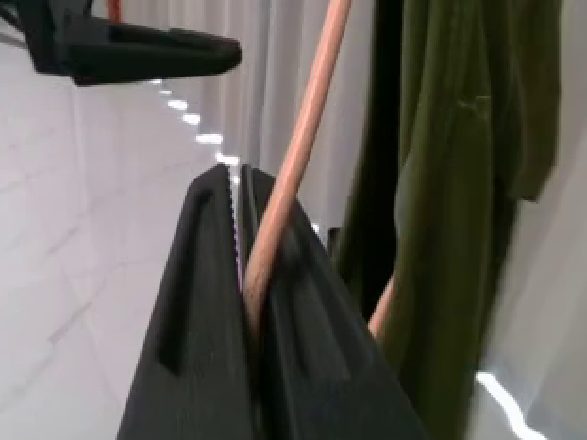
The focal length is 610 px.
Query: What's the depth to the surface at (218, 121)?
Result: Its depth is about 97.2 in.
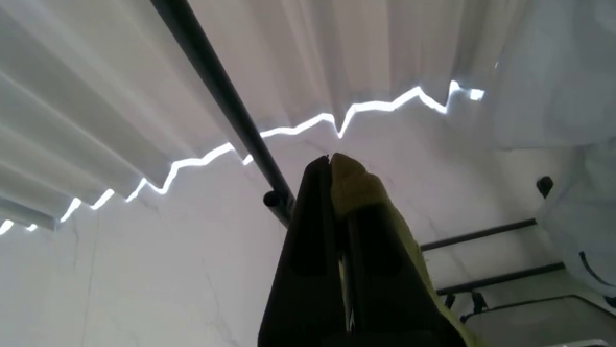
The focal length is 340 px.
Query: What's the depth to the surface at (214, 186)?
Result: Its depth is about 55.0 in.
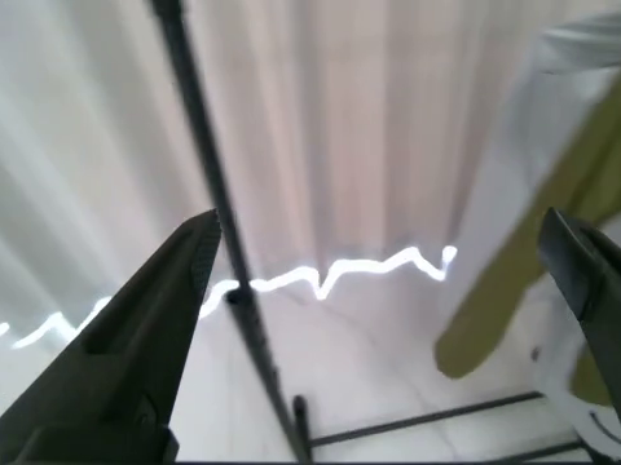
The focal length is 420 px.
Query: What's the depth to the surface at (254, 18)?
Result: Its depth is about 35.0 in.
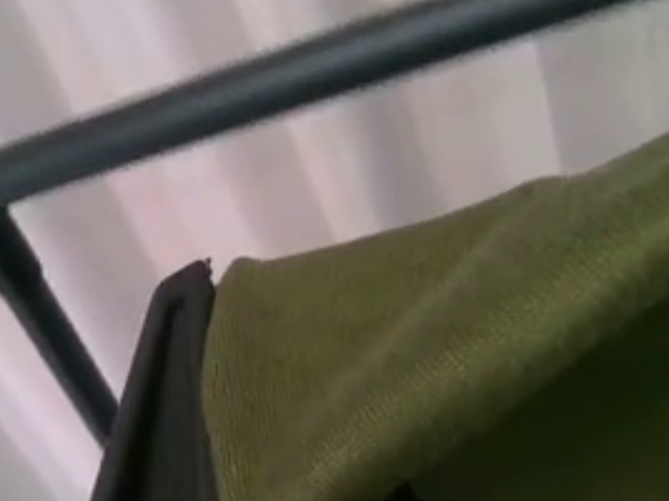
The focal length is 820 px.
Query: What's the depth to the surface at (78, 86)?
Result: Its depth is about 37.7 in.
